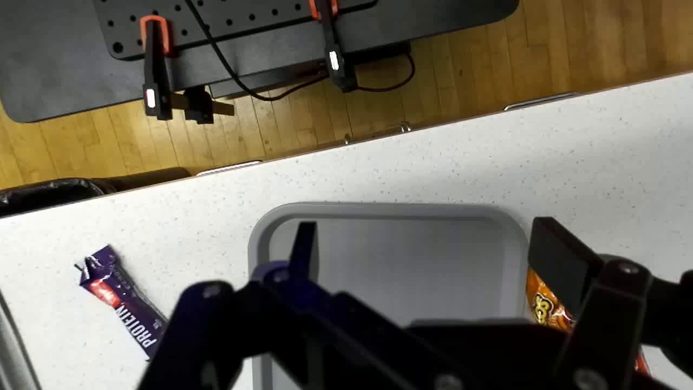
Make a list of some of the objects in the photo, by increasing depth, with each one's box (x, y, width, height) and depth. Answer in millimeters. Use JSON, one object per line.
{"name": "black clamp", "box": [310, 0, 47, 93], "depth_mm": 408}
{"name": "orange snack bag", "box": [526, 269, 124, 106], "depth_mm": 427}
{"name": "purple protein bar", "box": [78, 245, 89, 112], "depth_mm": 439}
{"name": "gray plastic tray", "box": [249, 203, 279, 187], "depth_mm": 445}
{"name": "black table", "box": [0, 0, 519, 122], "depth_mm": 452}
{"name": "black clamp", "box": [140, 15, 94, 110], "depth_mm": 516}
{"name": "black trash bin", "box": [0, 167, 191, 51], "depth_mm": 824}

